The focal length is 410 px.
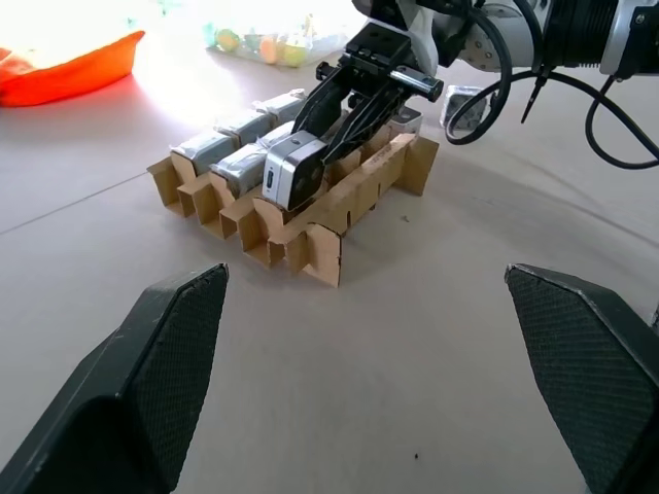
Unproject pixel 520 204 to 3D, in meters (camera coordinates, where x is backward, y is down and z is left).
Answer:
(-0.346, -0.040, -0.164)

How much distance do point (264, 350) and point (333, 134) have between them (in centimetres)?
15.9

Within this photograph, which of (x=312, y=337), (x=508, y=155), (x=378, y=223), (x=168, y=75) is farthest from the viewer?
(x=168, y=75)

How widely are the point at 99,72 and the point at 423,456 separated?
49.3cm

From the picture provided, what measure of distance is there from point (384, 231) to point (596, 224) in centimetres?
17.7

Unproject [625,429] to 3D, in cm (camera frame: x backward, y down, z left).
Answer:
(-6.2, 2.7, -4.6)

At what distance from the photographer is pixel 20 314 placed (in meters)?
0.23

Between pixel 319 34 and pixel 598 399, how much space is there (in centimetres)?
56.7

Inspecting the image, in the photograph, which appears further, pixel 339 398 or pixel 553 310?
pixel 339 398

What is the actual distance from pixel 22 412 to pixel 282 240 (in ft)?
0.51

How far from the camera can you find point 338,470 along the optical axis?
0.18 metres

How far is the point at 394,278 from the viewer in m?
0.27

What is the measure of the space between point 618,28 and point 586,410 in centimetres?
28.4

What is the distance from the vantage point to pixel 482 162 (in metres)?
0.40

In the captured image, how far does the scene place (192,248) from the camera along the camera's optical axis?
0.28 metres

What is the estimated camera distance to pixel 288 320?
0.24 metres

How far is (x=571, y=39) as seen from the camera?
0.891 ft

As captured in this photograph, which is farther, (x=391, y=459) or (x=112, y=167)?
(x=112, y=167)

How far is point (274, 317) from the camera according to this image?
242 millimetres

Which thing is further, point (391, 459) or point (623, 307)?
point (391, 459)

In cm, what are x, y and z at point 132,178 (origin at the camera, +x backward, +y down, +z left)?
(-34.0, -6.1, 16.6)

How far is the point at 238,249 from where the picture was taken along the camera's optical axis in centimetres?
28.4

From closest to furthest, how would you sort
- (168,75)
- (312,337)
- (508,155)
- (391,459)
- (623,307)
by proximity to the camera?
(623,307), (391,459), (312,337), (508,155), (168,75)
